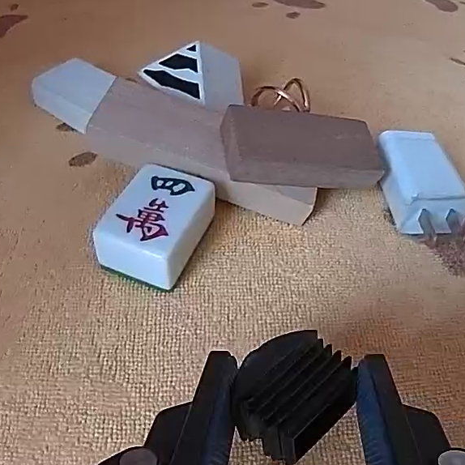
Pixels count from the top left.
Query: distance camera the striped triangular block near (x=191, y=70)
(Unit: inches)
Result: 8.0 inches
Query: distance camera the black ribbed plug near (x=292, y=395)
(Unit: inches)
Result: 4.3 inches
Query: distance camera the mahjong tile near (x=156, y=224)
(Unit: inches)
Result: 6.2 inches
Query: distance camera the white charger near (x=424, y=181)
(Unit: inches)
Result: 7.4 inches
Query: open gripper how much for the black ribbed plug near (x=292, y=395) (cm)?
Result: 3.1 centimetres
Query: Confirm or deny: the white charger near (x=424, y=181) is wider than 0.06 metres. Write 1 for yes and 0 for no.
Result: 0
